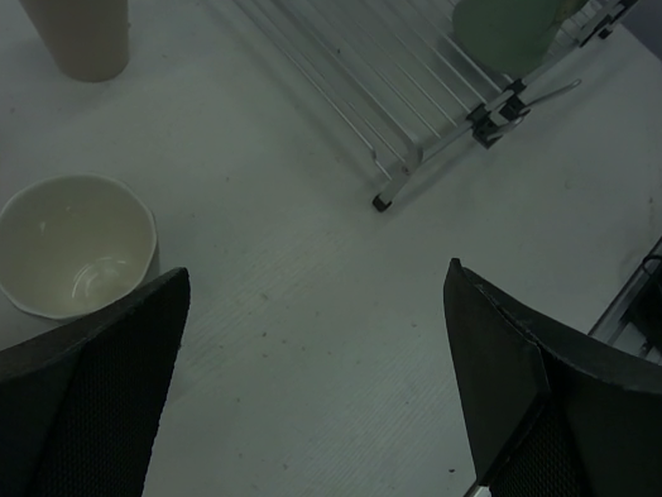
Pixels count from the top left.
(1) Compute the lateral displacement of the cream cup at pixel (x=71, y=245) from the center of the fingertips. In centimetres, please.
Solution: 16.7 centimeters to the left
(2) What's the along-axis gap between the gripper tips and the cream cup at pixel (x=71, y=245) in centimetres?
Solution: 11.8 centimeters
